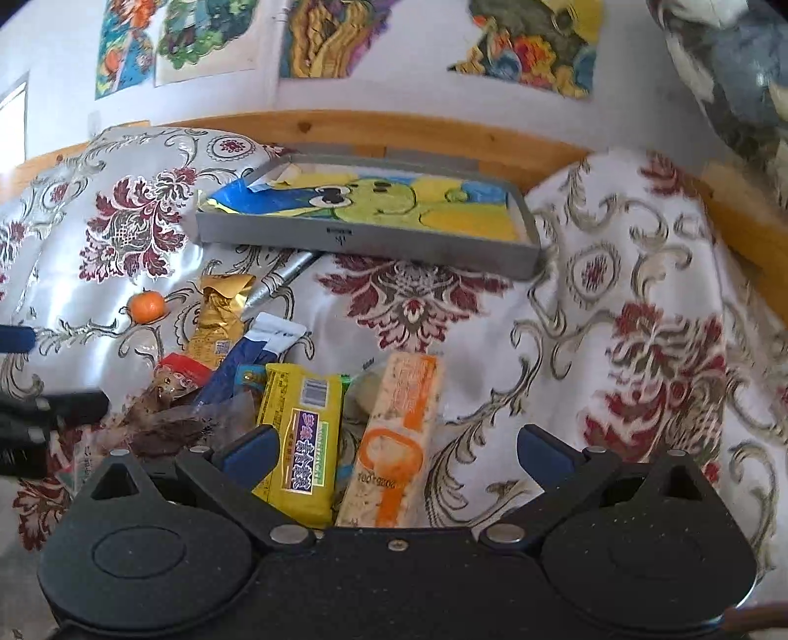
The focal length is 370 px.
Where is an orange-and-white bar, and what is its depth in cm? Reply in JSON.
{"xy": [394, 443], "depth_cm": 18.4}
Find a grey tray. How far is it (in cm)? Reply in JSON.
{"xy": [365, 241], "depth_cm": 32.7}
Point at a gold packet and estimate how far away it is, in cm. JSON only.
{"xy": [217, 320], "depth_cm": 27.6}
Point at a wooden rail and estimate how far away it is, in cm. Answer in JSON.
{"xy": [394, 131], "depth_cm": 48.3}
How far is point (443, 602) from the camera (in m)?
0.042
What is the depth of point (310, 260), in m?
0.355
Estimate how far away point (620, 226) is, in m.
0.288
